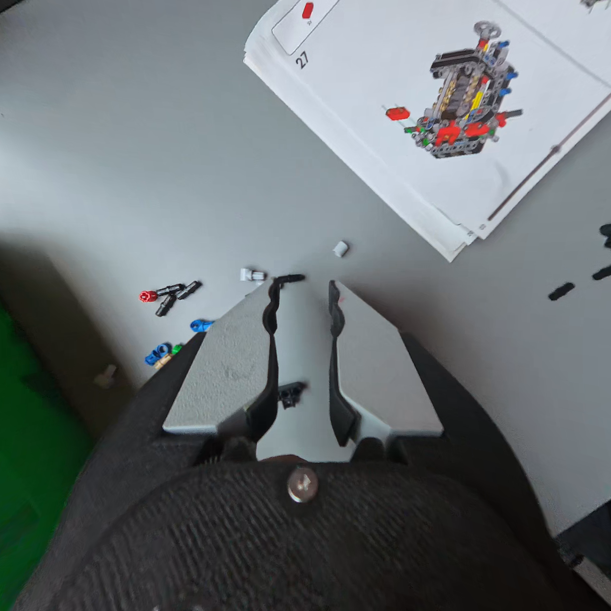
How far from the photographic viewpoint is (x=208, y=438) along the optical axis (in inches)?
2.44

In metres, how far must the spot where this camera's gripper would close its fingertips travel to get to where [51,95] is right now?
0.202

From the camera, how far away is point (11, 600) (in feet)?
0.341

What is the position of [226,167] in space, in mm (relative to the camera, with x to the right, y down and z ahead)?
(-53, -92, 170)

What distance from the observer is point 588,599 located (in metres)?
0.334

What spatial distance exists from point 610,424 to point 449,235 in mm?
182

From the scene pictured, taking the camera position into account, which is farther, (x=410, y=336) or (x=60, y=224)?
(x=60, y=224)

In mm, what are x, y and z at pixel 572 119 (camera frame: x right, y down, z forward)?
(168, -117, 161)

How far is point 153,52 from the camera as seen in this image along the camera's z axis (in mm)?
165

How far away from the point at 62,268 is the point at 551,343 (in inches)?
13.41

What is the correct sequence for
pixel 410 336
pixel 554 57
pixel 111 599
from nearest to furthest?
pixel 111 599 → pixel 410 336 → pixel 554 57

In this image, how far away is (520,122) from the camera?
165mm

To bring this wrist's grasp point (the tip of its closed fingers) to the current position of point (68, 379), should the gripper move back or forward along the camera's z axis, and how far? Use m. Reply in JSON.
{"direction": "forward", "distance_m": 0.023}

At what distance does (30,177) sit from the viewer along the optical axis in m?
0.167

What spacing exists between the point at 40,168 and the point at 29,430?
162 mm

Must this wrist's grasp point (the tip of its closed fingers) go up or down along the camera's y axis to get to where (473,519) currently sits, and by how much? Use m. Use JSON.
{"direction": "down", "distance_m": 0.053}

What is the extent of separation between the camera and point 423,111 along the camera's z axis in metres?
0.168

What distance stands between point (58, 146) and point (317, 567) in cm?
25.2

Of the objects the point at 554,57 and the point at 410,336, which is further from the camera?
the point at 554,57

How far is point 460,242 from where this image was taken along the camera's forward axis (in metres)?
0.172

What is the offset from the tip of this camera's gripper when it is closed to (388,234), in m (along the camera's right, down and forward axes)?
(0.057, -0.034, 0.023)

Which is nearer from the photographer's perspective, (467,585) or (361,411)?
(467,585)

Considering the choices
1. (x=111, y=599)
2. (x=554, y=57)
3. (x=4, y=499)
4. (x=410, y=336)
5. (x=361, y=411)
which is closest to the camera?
(x=111, y=599)

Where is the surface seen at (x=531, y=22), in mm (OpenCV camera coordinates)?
(142, -178, 161)

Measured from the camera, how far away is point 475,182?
0.554 ft

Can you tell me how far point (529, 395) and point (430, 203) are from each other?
15.4 centimetres

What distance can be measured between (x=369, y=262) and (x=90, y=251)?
0.615ft
